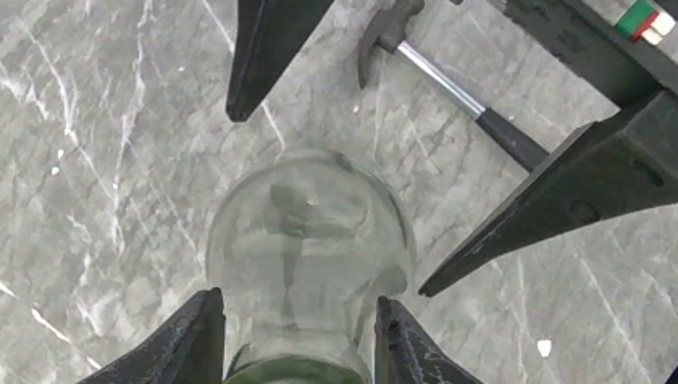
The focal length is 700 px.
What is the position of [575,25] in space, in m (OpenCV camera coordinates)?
(0.050, -0.035, 0.149)

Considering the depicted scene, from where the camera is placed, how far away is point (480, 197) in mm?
423

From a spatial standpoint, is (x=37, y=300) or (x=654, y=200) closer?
(x=654, y=200)

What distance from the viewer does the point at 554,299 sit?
41.8 cm

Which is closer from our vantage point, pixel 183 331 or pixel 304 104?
pixel 183 331

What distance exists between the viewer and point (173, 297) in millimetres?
397

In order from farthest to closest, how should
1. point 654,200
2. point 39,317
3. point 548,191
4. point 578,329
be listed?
point 578,329 > point 39,317 > point 548,191 > point 654,200

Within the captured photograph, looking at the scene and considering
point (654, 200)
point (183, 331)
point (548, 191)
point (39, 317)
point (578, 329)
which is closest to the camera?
point (183, 331)

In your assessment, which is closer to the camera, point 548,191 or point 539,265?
point 548,191

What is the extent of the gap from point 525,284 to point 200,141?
21.1cm

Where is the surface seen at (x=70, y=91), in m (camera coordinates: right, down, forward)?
(-0.158, -0.059, 0.411)

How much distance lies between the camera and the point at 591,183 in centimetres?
16.7

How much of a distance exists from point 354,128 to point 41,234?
19.2cm

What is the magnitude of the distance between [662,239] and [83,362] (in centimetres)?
35.4

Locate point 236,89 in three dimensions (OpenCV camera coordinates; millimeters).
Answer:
(-35, -34, 238)

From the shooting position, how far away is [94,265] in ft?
1.298

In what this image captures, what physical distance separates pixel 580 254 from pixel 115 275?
0.907 feet

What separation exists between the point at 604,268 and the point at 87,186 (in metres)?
0.312

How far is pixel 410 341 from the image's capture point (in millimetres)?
112

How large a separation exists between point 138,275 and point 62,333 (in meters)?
0.053

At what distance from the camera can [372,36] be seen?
1.383 feet

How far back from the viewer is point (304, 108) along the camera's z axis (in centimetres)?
42.1

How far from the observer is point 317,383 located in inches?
4.63
